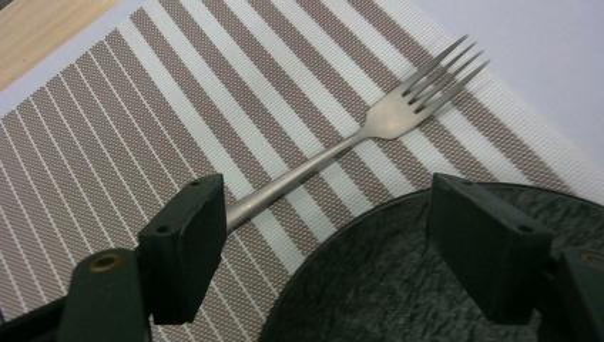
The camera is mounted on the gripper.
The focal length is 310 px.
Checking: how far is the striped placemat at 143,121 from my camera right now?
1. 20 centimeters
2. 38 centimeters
1
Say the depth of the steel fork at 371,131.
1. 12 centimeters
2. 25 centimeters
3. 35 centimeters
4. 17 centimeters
4
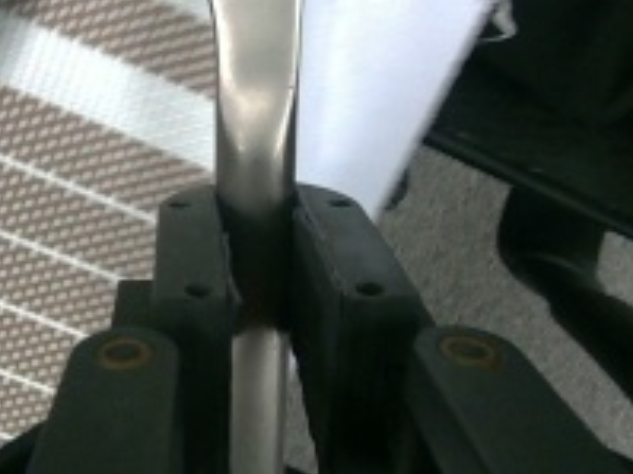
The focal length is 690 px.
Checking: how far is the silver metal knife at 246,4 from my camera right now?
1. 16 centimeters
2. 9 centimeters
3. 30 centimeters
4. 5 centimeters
2
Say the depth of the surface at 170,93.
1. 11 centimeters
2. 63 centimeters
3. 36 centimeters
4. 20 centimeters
1
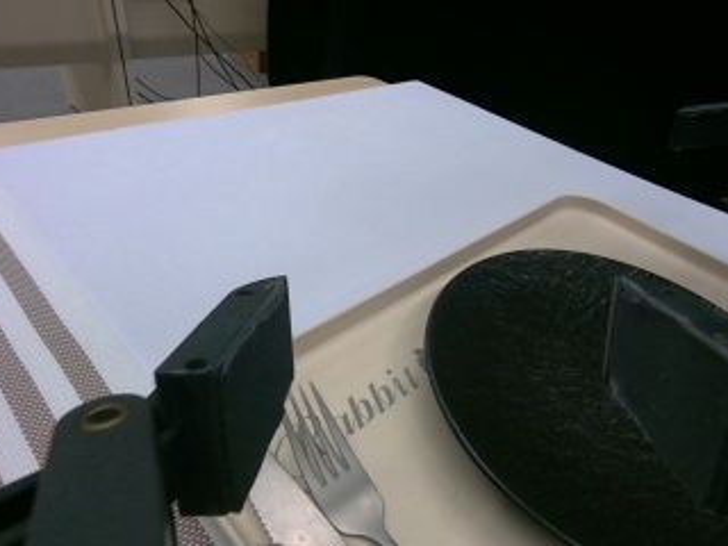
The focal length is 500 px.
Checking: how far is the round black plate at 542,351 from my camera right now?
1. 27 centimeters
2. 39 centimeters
1
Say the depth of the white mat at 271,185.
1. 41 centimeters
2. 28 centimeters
1
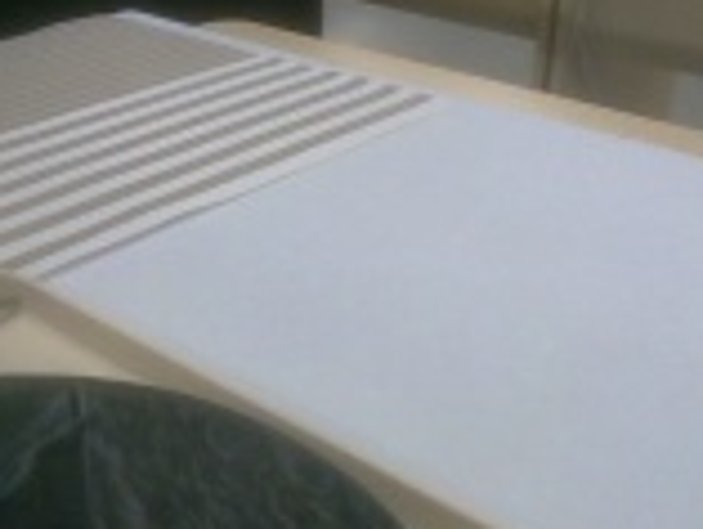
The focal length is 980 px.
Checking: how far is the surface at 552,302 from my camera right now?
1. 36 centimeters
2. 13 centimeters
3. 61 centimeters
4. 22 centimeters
1
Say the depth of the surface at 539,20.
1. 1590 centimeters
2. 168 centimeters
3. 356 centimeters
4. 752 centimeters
2
